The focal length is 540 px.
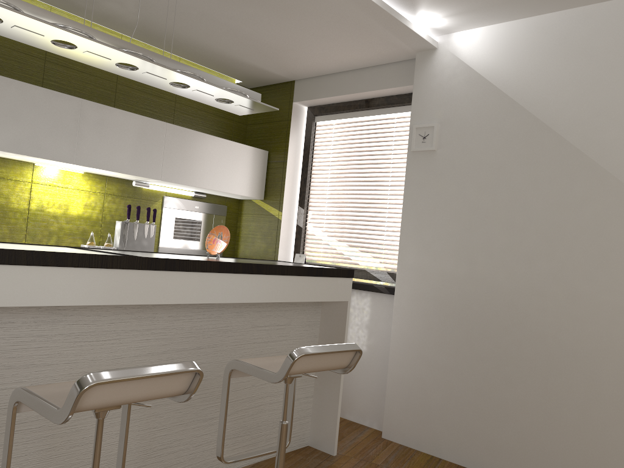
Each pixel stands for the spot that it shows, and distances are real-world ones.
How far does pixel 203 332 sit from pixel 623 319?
2.17 m

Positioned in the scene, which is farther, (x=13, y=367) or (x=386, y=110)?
(x=386, y=110)

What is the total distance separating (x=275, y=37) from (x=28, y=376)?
8.71ft

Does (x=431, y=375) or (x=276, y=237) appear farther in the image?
(x=276, y=237)

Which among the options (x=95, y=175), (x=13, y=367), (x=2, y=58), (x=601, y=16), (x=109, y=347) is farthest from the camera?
(x=95, y=175)

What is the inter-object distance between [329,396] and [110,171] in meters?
2.08

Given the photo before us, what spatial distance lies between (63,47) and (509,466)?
125 inches

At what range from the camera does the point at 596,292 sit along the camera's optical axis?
2905mm

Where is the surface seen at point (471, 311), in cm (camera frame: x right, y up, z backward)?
(99, -48, -335)

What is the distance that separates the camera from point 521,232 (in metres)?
3.19

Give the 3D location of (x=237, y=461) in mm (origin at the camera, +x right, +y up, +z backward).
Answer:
(-322, -983, -2334)

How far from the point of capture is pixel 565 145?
3070 mm

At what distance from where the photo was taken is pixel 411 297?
143 inches

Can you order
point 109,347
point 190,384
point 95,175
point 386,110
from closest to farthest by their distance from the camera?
point 190,384 → point 109,347 → point 95,175 → point 386,110

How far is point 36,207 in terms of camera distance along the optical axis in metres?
3.63

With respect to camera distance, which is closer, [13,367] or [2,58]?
[13,367]

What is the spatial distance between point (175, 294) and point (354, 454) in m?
1.70

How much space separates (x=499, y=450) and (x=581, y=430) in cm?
48

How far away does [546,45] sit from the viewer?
3.19m

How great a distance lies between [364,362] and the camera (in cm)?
396

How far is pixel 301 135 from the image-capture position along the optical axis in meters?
4.77

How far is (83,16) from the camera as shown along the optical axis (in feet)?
12.1

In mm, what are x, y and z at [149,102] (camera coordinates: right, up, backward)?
(-1272, 1029, -4234)
